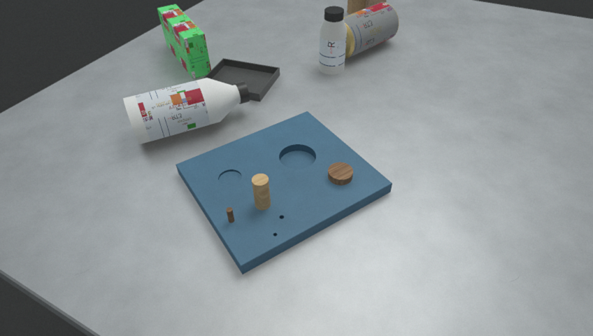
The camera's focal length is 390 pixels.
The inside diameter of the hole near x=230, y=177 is 0.027 m.
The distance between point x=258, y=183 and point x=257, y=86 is 0.273 m.
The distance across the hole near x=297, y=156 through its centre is 0.046 m.
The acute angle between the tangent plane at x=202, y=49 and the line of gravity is 0 deg.
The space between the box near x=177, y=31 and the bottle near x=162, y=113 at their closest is 0.092 m.
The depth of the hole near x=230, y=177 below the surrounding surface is 0.003 m.
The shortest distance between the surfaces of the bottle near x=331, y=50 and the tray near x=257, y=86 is 0.068 m.
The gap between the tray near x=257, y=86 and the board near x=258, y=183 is 0.078 m.
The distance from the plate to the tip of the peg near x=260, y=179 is 0.038 m.
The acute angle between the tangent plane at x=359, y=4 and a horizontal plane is 90 deg.
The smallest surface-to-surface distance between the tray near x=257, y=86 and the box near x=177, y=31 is 0.007 m.
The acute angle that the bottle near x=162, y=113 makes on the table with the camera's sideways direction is 25 deg.
